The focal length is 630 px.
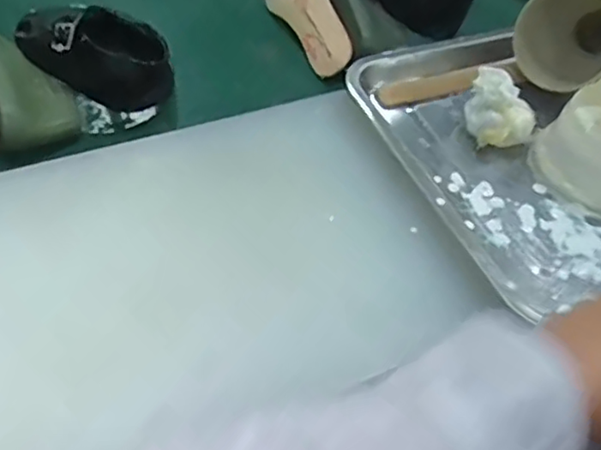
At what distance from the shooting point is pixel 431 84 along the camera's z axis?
55.3 cm

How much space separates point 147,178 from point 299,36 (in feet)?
0.936

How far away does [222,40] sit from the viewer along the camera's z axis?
2.176 feet

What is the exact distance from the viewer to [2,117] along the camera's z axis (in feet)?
1.622

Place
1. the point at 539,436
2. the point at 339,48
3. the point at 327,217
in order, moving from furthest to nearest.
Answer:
1. the point at 339,48
2. the point at 327,217
3. the point at 539,436

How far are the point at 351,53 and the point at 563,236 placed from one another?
27.2 cm

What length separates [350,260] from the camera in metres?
0.444

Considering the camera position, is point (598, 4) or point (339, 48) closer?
point (598, 4)

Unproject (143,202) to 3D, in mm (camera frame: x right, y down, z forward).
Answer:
(-114, -16, 453)

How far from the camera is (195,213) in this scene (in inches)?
17.99

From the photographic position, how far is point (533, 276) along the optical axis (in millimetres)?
451

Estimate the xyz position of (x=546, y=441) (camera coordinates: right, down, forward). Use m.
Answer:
(0.083, 0.073, 0.223)

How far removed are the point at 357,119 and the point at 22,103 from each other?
0.278 metres

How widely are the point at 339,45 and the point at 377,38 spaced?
3.8cm

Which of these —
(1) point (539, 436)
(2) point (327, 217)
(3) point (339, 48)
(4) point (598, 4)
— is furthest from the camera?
(3) point (339, 48)

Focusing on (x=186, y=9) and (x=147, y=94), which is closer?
(x=147, y=94)

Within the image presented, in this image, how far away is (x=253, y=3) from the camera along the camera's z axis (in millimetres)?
703

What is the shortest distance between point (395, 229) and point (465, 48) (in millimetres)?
214

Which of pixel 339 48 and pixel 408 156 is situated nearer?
pixel 408 156

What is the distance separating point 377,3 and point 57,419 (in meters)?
0.485

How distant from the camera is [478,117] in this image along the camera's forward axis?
509mm

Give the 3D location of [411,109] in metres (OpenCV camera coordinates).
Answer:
(0.095, -0.100, 0.551)

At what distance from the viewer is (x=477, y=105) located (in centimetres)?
51.4
